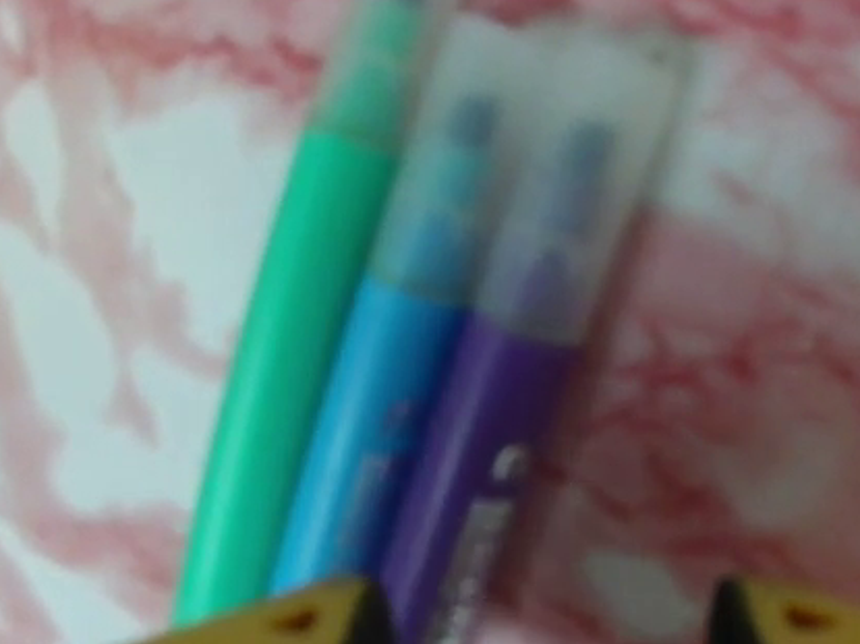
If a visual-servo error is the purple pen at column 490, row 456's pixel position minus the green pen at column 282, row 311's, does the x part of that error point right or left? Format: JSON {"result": "right"}
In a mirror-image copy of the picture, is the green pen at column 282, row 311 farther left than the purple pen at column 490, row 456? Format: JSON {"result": "no"}
